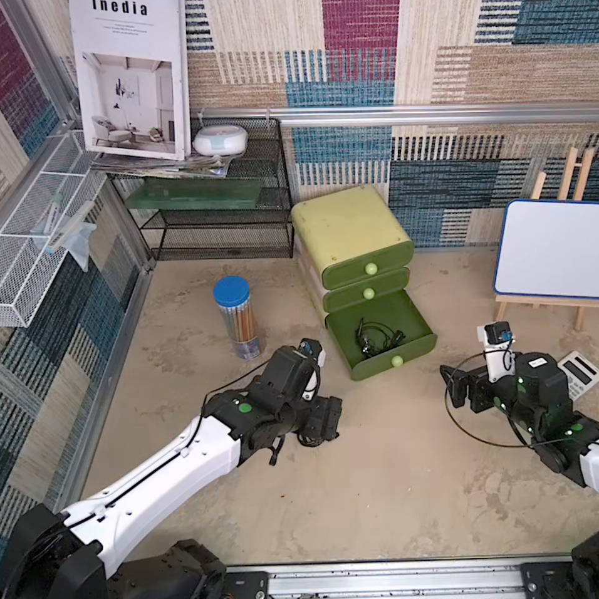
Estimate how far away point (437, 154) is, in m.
1.065
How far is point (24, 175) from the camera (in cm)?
81.7
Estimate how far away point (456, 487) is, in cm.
86.1
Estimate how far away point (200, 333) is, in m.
1.079
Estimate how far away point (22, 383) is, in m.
0.813
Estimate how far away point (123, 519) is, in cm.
44.0
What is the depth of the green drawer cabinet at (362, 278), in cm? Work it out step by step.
Edges: (312, 295), (412, 261)
Actual size ≈ 22.1 cm
Apparent size = √((412 - 312)² + (295 - 261)²) = 106 px
Focal length ≈ 480 px
Depth = focal length × actual size / apparent size = 480 × 22.1 / 106 = 100.1 cm
